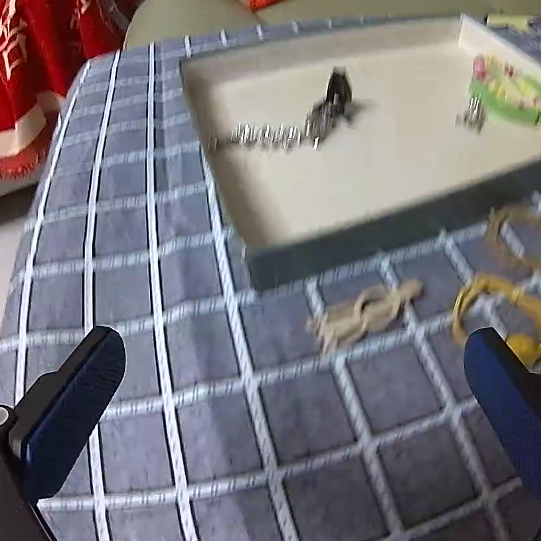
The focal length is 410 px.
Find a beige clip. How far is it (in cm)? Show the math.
Pixel: (366, 313)
Opposite edges: (359, 294), (377, 331)
Span in the image = √((377 − 359)² + (331 − 294)²) = 41 px
Real span ≈ 1.9 cm
Depth = focal length × real span ÷ span in the image = 410 × 1.9 ÷ 41 = 19.0 cm
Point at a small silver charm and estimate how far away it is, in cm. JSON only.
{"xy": [472, 114], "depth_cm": 27.9}
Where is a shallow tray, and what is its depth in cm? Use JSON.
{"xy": [423, 224], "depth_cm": 20.2}
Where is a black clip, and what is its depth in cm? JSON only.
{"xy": [340, 87], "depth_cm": 27.1}
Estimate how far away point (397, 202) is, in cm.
22.9
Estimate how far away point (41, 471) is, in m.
0.056
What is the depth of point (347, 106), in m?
0.296
